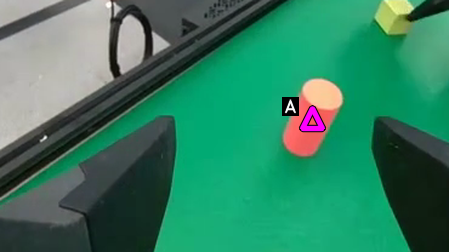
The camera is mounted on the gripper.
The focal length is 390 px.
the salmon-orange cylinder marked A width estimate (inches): 1.1
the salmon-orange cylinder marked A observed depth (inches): 11.2
